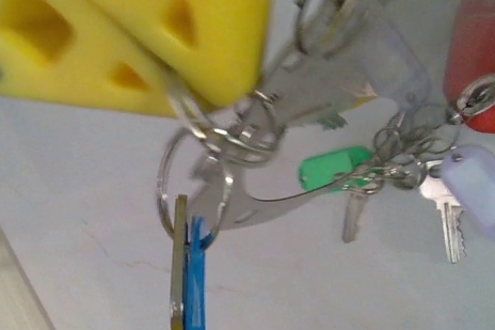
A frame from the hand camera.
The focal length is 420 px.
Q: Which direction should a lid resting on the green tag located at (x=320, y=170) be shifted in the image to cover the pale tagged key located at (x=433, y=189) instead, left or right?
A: right
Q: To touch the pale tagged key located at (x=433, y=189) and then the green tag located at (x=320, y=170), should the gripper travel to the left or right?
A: left
